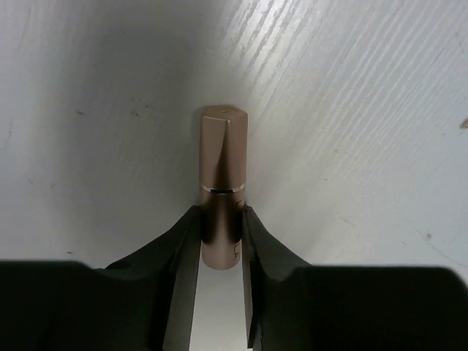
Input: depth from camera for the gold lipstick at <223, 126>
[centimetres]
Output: 11.2 centimetres
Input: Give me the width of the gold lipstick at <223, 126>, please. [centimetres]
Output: 2.0 centimetres
